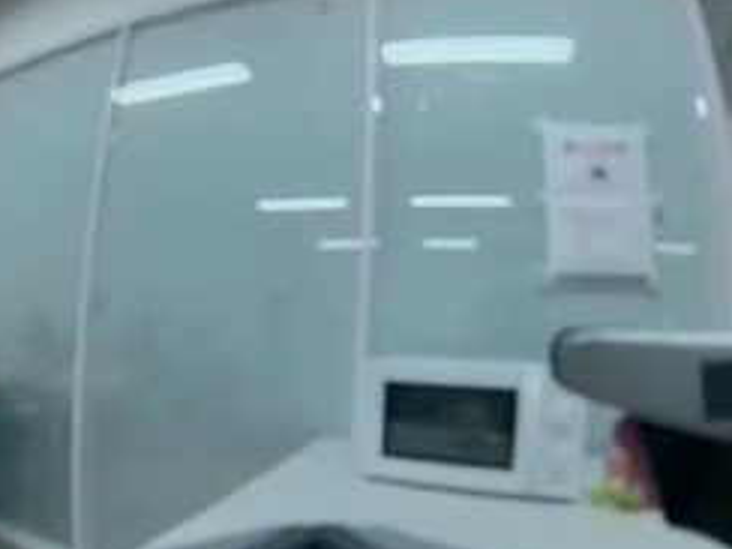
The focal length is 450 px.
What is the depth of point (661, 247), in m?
1.05
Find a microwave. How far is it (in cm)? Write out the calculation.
Position in the image: (460, 421)
Endpoints: (358, 420), (586, 434)
Size in the image = √((586 − 358)² + (434 − 420)²) = 228 px
True size ≈ 42.8 cm
Distance from the camera = focal length × true size / size in the image = 450 × 42.8 / 228 = 84.5 cm
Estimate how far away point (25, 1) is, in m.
1.98
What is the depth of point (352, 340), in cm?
129.1
